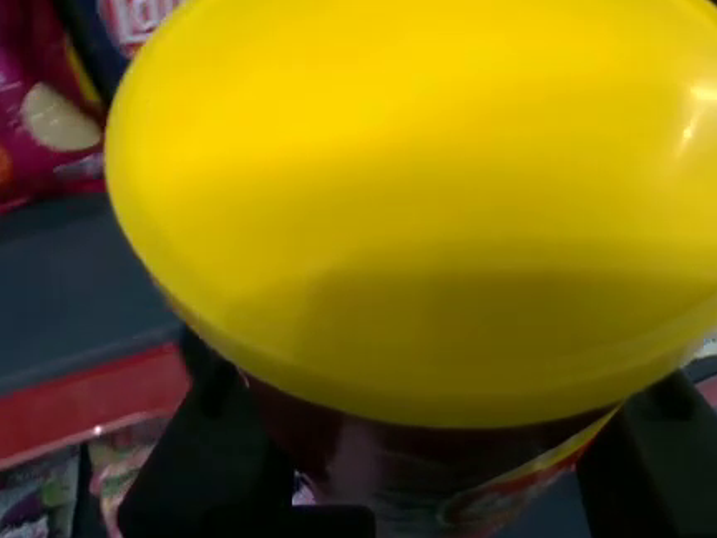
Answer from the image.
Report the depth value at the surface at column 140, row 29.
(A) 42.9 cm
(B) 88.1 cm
A
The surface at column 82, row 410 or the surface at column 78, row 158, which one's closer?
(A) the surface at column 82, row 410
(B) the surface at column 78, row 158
A
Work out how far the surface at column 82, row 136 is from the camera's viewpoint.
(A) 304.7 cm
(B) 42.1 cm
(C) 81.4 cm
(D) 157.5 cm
B
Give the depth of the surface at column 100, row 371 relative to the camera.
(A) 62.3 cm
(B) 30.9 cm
B
